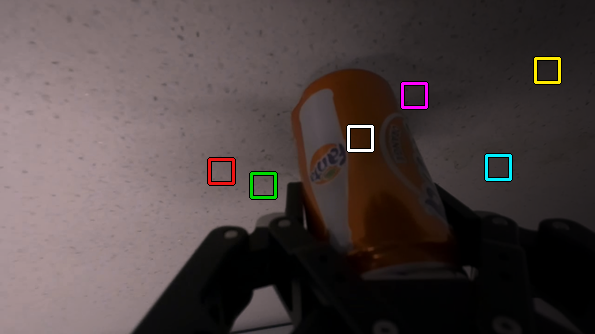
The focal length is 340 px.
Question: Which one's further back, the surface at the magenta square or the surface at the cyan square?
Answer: The surface at the cyan square.

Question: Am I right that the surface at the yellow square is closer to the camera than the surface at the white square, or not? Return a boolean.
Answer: False

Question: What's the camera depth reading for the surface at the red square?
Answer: Around 23.9 centimetres.

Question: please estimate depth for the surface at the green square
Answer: Around 25.9 centimetres.

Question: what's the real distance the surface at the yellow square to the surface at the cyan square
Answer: Around 9.9 centimetres.

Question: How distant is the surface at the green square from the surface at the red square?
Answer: Around 3.6 centimetres.

